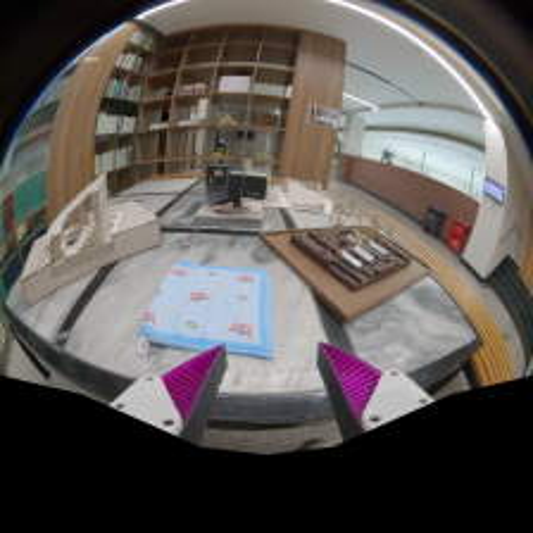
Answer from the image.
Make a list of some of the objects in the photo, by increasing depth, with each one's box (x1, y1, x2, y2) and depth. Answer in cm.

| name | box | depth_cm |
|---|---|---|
| light blue cloth | [140, 262, 274, 359] | 40.3 |
| brown wooden board | [262, 228, 428, 321] | 46.8 |
| brown architectural model | [290, 226, 412, 290] | 59.8 |
| black box | [228, 169, 271, 202] | 78.5 |
| black box | [205, 164, 236, 205] | 88.9 |
| white architectural model | [283, 178, 331, 214] | 122.3 |
| white storage box | [255, 83, 286, 98] | 219.4 |
| dark gray trash bin | [424, 205, 447, 238] | 279.1 |

